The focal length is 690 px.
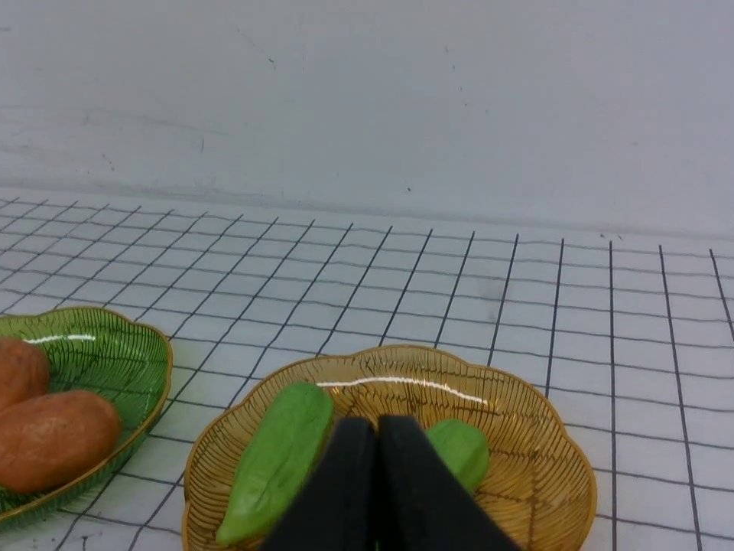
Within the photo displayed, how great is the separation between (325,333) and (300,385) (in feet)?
0.460

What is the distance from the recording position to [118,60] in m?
0.805

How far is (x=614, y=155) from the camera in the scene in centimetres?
71.9

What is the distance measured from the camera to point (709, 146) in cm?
68.9

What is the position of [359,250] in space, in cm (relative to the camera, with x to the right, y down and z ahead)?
(-0.8, -2.7, 76.2)

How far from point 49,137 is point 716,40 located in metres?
0.771

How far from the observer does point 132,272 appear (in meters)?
0.751

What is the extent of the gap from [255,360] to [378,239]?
0.241m

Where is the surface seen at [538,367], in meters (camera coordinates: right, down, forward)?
(0.141, 0.076, 0.572)

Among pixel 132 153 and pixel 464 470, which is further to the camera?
pixel 132 153

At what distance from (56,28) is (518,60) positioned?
0.522m

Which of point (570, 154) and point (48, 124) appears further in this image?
point (48, 124)

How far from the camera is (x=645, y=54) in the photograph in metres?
0.656

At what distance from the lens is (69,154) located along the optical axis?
908mm

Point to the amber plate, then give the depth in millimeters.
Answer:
[537, 459], 465 millimeters

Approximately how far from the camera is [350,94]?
0.757m

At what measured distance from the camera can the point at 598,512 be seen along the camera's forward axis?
44.3 centimetres
